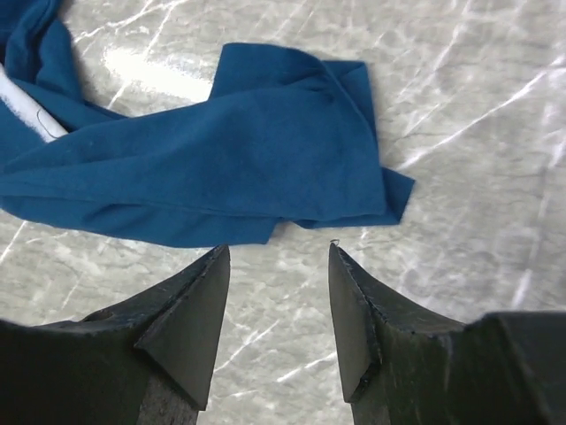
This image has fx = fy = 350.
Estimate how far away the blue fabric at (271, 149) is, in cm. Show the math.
Real size: about 27.6 cm
Edge pixels: (49, 111), (393, 171)
Size in pixels = sqrt((393 - 49)^2 + (171 - 111)^2) = 349 px
Depth = focal length * real size / size in pixels = 350 * 27.6 / 349 = 27.7 cm
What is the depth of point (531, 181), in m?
0.262
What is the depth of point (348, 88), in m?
0.260
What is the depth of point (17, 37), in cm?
29.2
